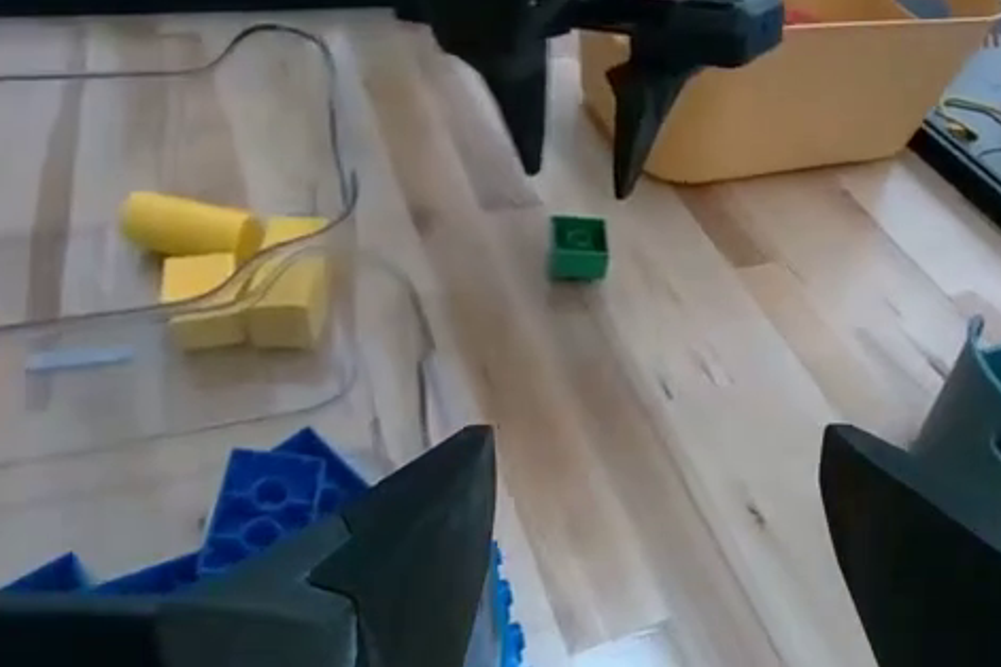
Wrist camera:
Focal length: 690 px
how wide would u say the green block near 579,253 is I'd estimate 1.3 in.
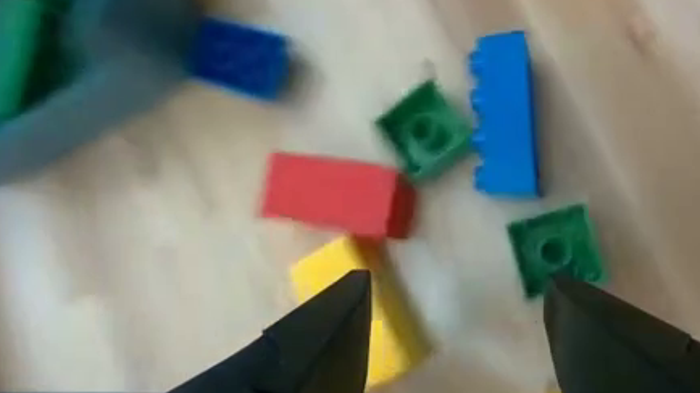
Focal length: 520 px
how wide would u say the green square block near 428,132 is I'd estimate 1.2 in.
